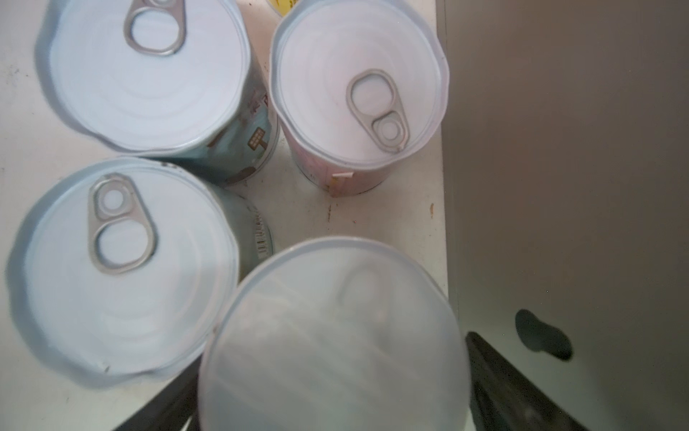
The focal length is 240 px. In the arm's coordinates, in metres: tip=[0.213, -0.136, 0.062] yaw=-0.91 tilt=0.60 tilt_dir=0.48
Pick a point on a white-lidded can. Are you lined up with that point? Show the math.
White-lidded can: at (360, 72)
Going straight down, the gripper lands at: (344, 350)
Gap right in the image ≈ 0.005 m
Gap up in the image ≈ 0.105 m
Image right, in the arm's axes = (cos(yaw), sin(yaw)) = (cos(-0.91), sin(-0.91)) = (0.614, -0.790)
Image up, in the arm's axes = (-sin(yaw), cos(yaw)) = (0.790, 0.614)
Move = gap right · image right + gap up · image up = 0.005 · (0.614, -0.790) + 0.105 · (0.790, 0.614) = (0.086, 0.061) m
Target = tip + move = (0.213, -0.136) + (0.086, 0.061) = (0.299, -0.075) m
Length of the move = √(0.086² + 0.061²) = 0.105 m
Lined up (within 0.02 m)? 0.105 ≥ 0.02, so no
